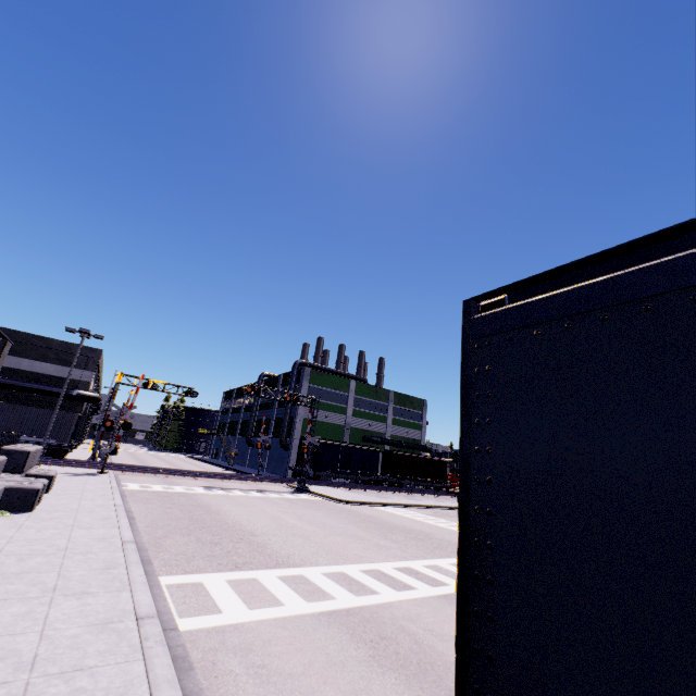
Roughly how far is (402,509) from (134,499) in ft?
64.4

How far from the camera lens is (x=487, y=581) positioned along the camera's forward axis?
1.33 m

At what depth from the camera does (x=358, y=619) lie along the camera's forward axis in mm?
7551

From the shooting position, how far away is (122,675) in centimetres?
447

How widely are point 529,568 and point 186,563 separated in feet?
36.5

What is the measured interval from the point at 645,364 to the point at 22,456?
20236 mm

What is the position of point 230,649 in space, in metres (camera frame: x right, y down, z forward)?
(-1.97, 5.05, 5.82)

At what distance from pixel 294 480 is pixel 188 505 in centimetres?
2338

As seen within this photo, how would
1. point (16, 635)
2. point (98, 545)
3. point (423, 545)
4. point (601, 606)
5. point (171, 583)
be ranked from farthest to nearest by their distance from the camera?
point (423, 545)
point (98, 545)
point (171, 583)
point (16, 635)
point (601, 606)

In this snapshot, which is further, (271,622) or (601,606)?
(271,622)

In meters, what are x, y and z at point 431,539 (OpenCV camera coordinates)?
(4.15, 9.57, 17.34)

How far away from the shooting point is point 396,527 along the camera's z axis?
64.1ft

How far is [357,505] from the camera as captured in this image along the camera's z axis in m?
27.4

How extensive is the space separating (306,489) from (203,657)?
28.0m

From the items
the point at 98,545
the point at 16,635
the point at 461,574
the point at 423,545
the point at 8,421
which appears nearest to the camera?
the point at 461,574

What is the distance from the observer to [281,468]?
1871 inches

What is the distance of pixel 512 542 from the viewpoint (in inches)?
50.9

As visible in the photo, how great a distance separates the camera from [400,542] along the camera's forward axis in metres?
16.0

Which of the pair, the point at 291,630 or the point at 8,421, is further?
the point at 8,421

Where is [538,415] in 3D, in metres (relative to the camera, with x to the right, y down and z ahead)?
(0.74, 0.26, 1.34)

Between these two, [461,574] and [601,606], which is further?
[461,574]

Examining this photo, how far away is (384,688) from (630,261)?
6.85m

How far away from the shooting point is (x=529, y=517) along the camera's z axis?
1271 mm
